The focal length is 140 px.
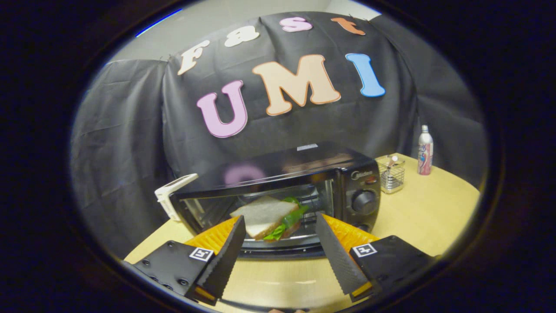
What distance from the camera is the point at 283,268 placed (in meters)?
0.195

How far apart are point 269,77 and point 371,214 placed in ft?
2.233

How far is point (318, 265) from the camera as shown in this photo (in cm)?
18.5

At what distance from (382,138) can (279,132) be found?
1.690 ft

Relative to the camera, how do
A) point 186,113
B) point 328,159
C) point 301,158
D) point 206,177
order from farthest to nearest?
point 186,113 > point 206,177 > point 301,158 > point 328,159

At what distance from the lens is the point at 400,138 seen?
0.559 m

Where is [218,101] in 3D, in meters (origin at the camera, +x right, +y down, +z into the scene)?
(-0.327, -0.356, 0.622)

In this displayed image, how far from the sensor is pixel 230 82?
57.8 centimetres

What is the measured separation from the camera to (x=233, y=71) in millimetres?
557

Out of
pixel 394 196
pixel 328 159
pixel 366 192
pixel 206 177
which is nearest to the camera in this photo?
pixel 366 192

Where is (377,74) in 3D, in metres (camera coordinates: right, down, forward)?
(0.493, -0.518, 0.461)

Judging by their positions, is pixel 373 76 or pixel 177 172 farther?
pixel 177 172

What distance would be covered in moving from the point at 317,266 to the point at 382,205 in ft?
0.802

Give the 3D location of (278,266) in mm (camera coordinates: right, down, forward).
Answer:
(-6, 232, 202)

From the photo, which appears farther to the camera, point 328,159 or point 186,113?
point 186,113

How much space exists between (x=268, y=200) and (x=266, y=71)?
0.630m

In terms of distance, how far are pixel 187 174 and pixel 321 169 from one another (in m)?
0.874

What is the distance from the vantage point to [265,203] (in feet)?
0.897

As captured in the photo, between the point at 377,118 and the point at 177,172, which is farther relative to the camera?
the point at 177,172

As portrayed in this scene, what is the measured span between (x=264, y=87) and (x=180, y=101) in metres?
0.550

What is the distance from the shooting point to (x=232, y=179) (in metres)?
0.205

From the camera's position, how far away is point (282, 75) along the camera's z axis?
534 mm

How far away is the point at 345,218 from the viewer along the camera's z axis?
0.162 meters
